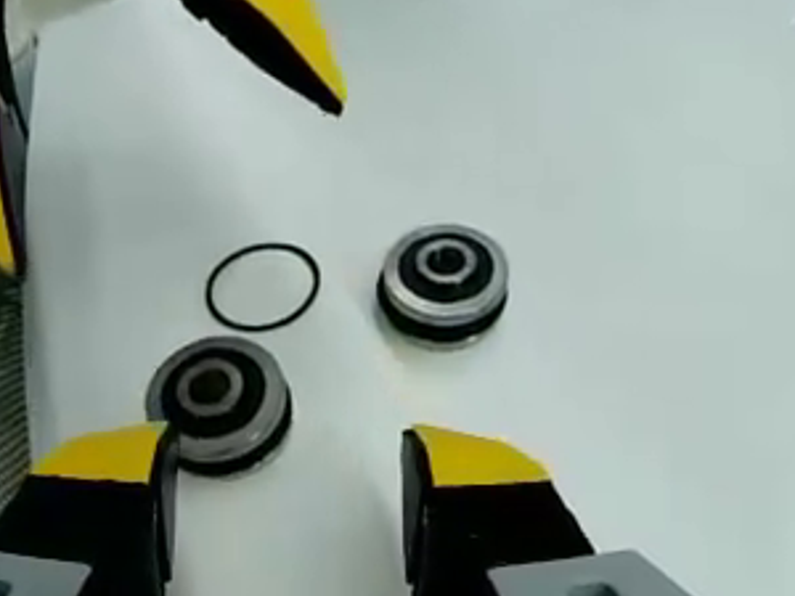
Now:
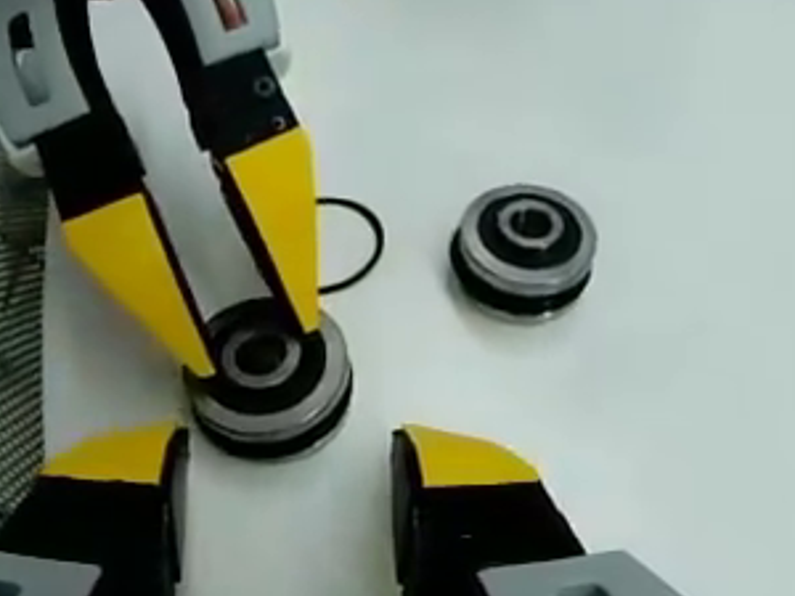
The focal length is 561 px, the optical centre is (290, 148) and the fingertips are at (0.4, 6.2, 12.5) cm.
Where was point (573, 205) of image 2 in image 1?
[487, 240]
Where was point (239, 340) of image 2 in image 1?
[191, 374]
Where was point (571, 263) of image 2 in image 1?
[483, 295]
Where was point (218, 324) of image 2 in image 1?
[173, 361]
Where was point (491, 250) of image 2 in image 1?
[410, 287]
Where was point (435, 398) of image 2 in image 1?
[369, 419]
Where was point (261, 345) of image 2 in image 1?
[209, 378]
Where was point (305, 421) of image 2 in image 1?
[249, 442]
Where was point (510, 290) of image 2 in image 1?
[429, 322]
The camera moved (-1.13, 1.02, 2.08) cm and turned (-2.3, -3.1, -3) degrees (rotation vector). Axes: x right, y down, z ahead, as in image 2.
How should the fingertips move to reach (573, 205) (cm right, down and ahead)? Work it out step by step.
Same point in image 1: (487, 240)
Lens distortion: too large to triangulate
Depth by eye ≈ 15.4 cm
Right of the camera ≈ 8.6 cm
Down from the camera ≈ 1.7 cm
Offset = (right, down, depth) - fingertips = (8.6, 1.7, 15.4) - (0.4, 6.2, 12.5) = (8.2, -4.5, 2.9) cm
If I closed now, would that point be between the fingertips? no
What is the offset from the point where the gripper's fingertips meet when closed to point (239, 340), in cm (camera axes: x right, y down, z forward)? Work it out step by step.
Same point in image 1: (191, 374)
Lens distortion: too large to triangulate
Depth by eye ≈ 13.5 cm
Right of the camera ≈ -1.3 cm
Down from the camera ≈ 4.8 cm
Offset = (right, down, depth) - fingertips = (-1.3, 4.8, 13.5) - (0.4, 6.2, 12.5) = (-1.7, -1.4, 1.0) cm
If I closed now, would that point be between the fingertips? maybe
